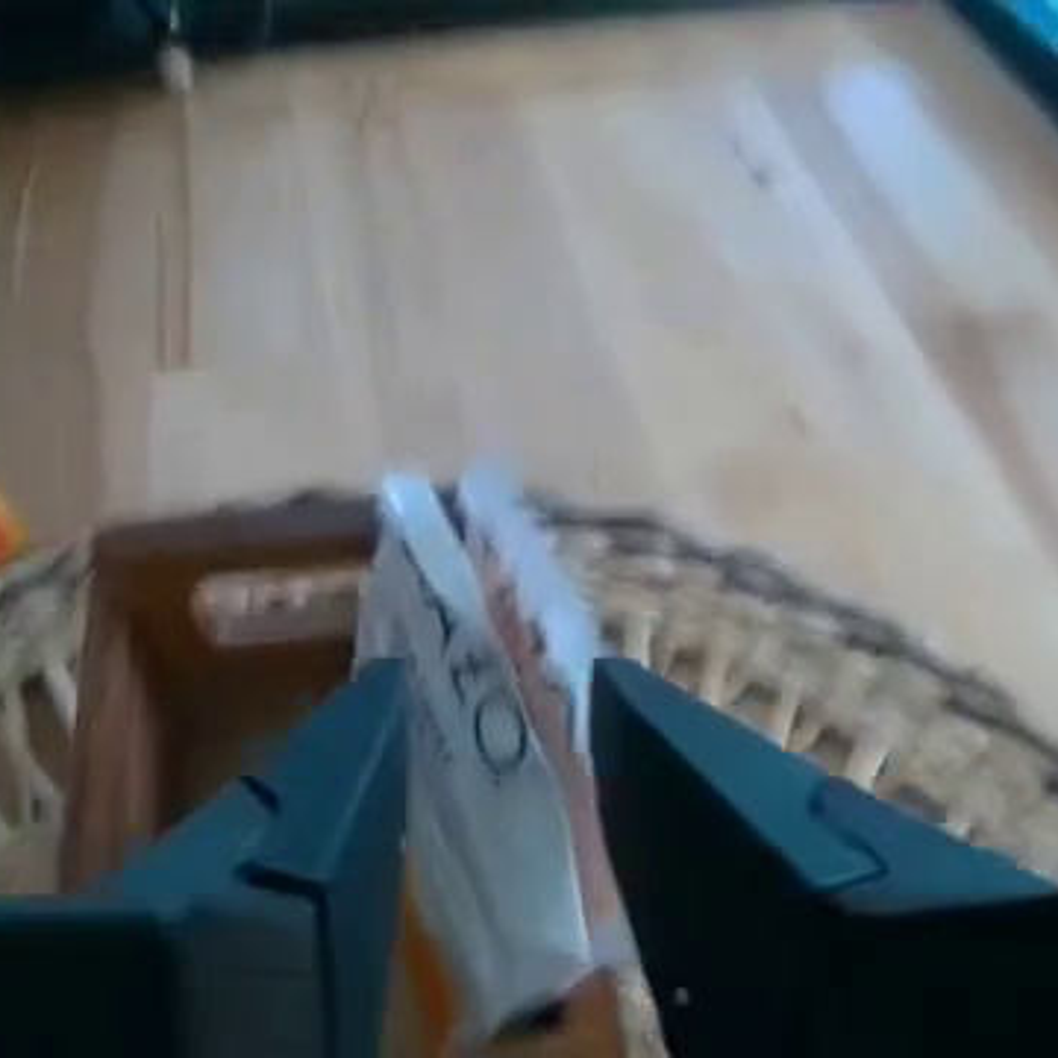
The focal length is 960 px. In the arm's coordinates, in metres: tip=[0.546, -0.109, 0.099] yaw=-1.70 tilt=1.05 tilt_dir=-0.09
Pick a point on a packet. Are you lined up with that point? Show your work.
Packet: pixel (480, 768)
Where the gripper would land if lowered straight down: (513, 761)
Error right in the picture: about -0.004 m
Error up in the picture: about 0.001 m
Picture right, in the arm's axes = (cos(yaw), sin(yaw)) = (cos(-1.70), sin(-1.70)) = (-0.129, -0.992)
Picture up, in the arm's axes = (-sin(yaw), cos(yaw)) = (0.992, -0.129)
Move = error right * picture right + error up * picture up = -0.004 * (-0.129, -0.992) + 0.001 * (0.992, -0.129) = (0.002, 0.004) m
Target = tip + move = (0.546, -0.109) + (0.002, 0.004) = (0.548, -0.105) m
Distance to move = sqrt(0.002^2 + 0.004^2) = 0.004 m
Lined up (within 0.02 m)? 0.004 < 0.02, so yes
